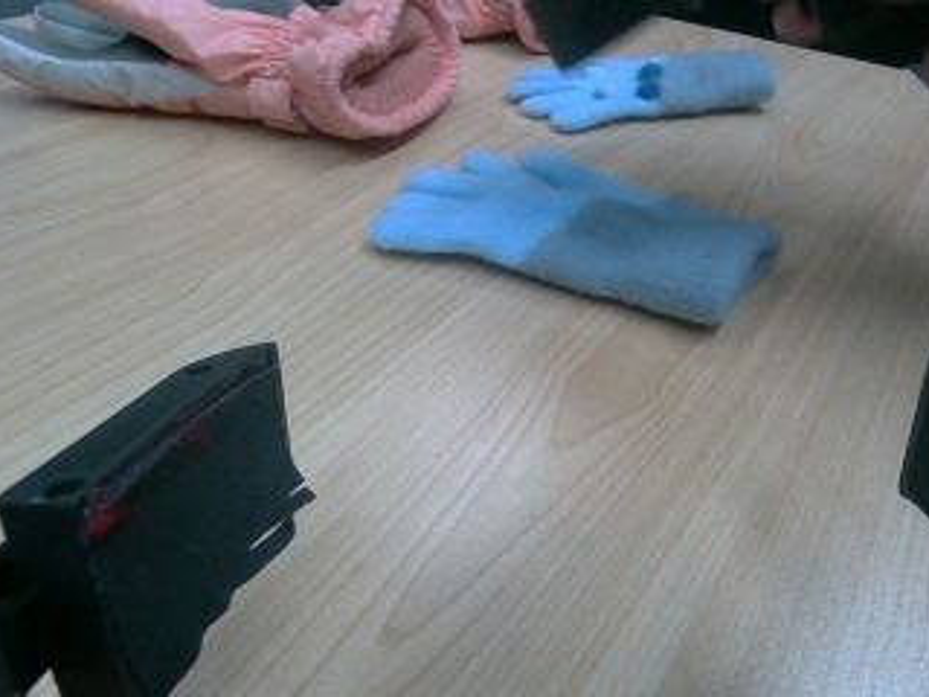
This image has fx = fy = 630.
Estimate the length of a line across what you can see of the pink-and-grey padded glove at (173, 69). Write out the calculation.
True size ≈ 20.8 cm
Edges: (1, 69), (457, 69)
Size in the image = 457 - 1 = 456 px
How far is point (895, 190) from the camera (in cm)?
26.7
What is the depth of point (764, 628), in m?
0.126
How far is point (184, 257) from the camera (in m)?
0.214
